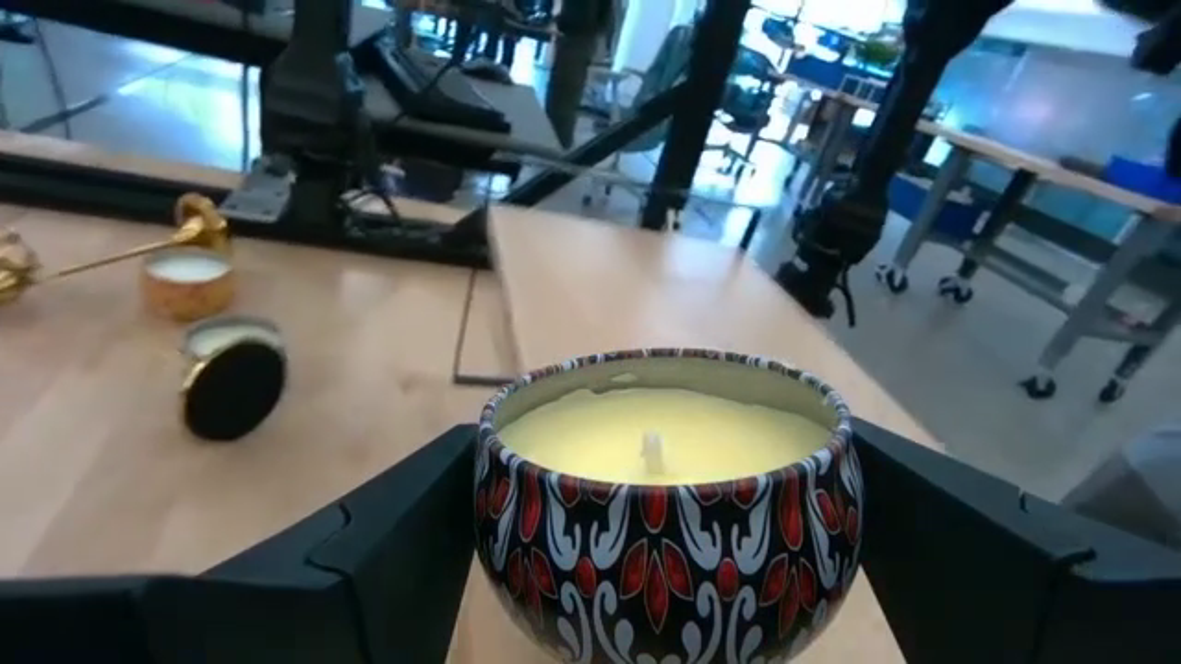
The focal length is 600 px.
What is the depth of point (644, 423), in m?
0.106
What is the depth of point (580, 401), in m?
0.112
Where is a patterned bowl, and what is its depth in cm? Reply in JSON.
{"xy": [694, 574], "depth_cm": 7.1}
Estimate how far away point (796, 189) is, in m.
5.173
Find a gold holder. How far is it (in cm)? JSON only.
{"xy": [203, 229], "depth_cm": 48.2}
